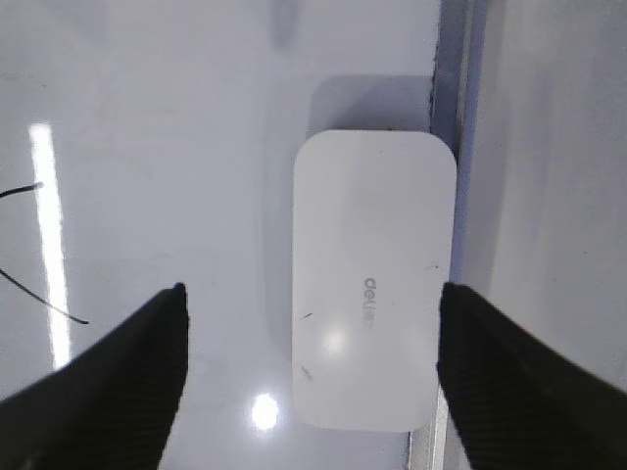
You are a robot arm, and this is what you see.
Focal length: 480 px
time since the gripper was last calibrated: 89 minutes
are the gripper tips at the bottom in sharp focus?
no, they're blurry
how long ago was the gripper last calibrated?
it was last calibrated 89 minutes ago.
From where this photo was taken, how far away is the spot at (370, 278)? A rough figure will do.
About 187 mm
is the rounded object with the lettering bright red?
no, it's white
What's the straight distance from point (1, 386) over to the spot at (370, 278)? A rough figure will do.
About 205 mm
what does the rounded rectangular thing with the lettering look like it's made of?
smooth plastic, by the look of it
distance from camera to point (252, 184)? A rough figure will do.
About 211 mm
